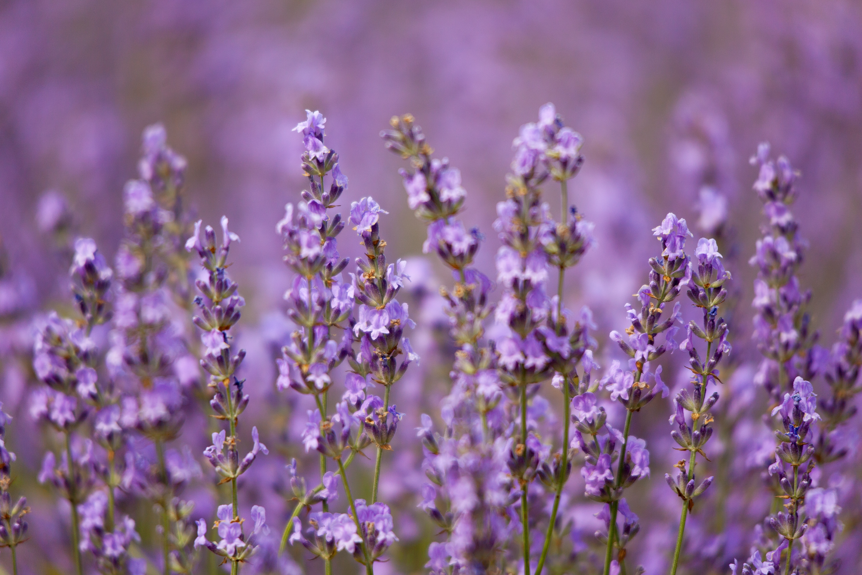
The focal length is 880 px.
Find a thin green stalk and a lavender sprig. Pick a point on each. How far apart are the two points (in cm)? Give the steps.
Thin green stalk: pixel (380, 450), depth: about 22.5 cm
Lavender sprig: pixel (317, 296), depth: about 22.6 cm
Difference in the image plane: about 4.2 cm
Depth difference = 22.6 - 22.5 = 0.1 cm
Distance = sqrt(difference in the image plane^2 + depth difference^2) = sqrt(4.2^2 + 0.1^2) = 4.2 cm
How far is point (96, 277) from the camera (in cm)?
25.4
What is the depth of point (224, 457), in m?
0.232
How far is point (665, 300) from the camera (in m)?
0.219
